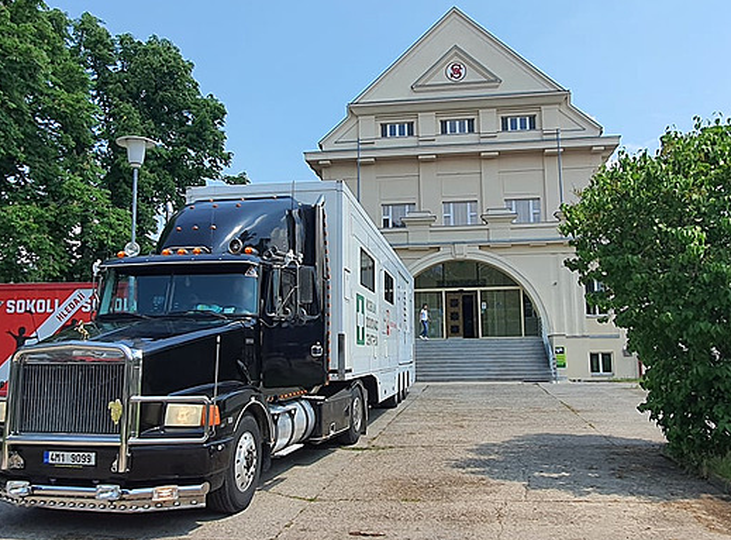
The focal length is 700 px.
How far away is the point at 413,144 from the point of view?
3550 centimetres

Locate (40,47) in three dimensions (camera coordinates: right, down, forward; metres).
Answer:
(-9.37, -6.42, 20.51)

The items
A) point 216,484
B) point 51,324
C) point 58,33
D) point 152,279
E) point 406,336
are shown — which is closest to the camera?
point 216,484

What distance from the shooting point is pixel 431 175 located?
35476 mm

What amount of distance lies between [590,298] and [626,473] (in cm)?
224

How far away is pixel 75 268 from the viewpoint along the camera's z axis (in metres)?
21.2

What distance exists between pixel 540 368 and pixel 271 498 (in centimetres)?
2298

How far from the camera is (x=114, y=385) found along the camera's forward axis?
6.18 meters

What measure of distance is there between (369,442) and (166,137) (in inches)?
851

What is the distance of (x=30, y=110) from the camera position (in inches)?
776

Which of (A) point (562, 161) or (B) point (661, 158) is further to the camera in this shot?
(A) point (562, 161)

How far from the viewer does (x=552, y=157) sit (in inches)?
1364

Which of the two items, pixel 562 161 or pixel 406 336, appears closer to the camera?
pixel 406 336

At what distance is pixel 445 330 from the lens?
1318 inches

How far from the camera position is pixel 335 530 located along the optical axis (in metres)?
6.27

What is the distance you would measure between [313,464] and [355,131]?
28.7 m

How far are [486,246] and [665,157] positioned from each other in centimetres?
2238

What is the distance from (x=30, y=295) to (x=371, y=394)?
7217 millimetres

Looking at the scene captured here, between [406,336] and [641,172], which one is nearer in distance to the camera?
[641,172]

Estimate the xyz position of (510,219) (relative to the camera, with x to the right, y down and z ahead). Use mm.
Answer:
(6541, -2286, 31627)

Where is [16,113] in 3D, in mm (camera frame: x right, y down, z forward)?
(-9468, -4240, 19308)

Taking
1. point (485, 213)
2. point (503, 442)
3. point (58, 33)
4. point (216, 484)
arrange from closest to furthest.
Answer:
point (216, 484) → point (503, 442) → point (58, 33) → point (485, 213)

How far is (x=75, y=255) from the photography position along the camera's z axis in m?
21.2
